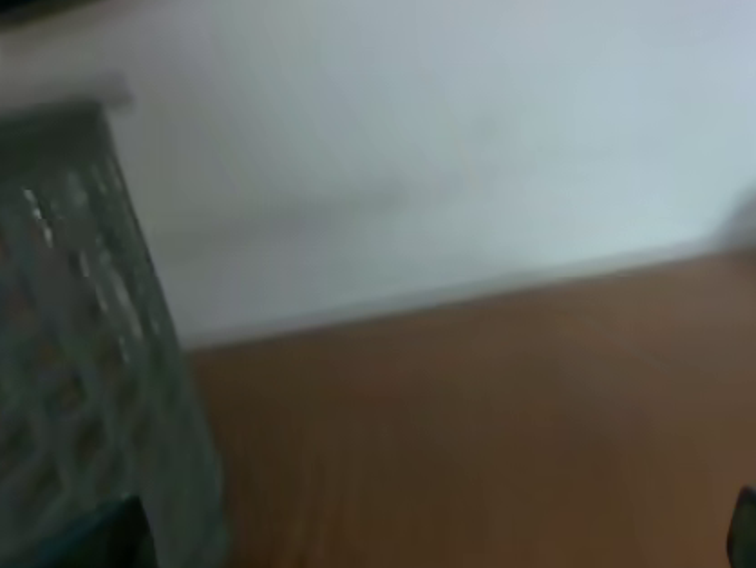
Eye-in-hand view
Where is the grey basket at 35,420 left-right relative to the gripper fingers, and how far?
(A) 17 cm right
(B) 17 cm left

B

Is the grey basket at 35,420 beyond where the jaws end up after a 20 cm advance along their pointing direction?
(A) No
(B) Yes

A

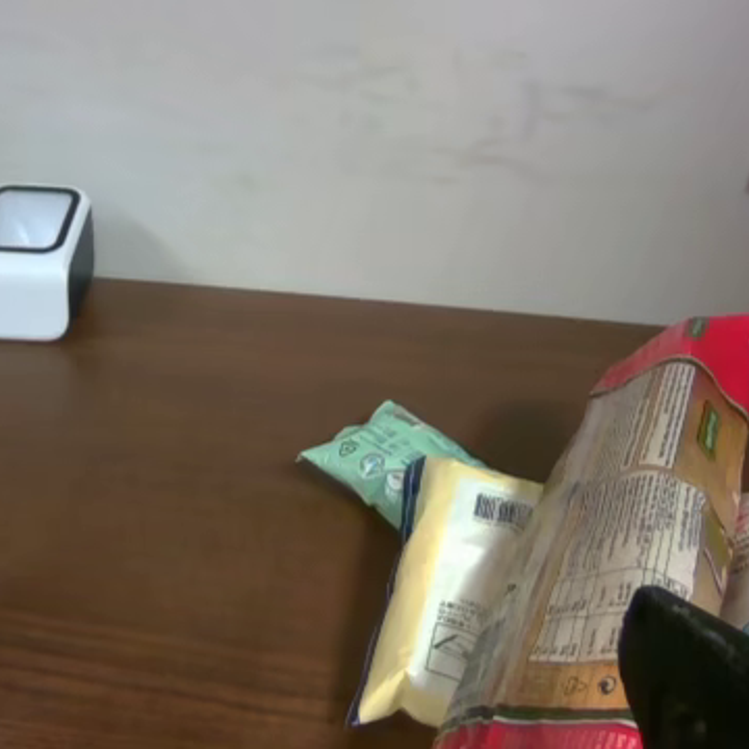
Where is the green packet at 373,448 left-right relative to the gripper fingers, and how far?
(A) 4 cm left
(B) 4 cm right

B

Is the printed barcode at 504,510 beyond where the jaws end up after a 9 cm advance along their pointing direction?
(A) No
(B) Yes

B

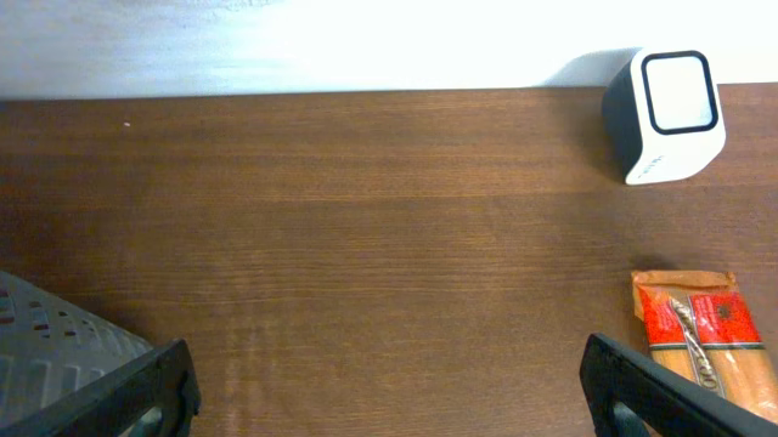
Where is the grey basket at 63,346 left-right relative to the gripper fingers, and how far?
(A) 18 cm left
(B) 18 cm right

A

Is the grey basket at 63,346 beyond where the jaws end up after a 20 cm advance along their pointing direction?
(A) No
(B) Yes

A

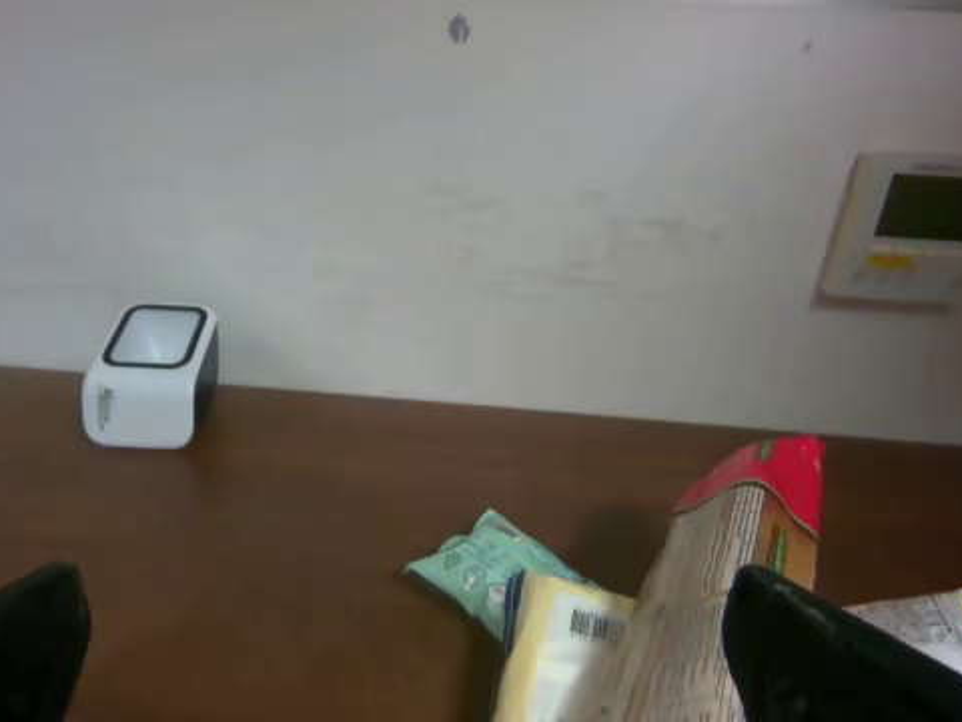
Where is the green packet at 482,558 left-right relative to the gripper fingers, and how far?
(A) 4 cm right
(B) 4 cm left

A

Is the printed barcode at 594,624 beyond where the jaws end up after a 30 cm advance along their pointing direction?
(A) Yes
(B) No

B

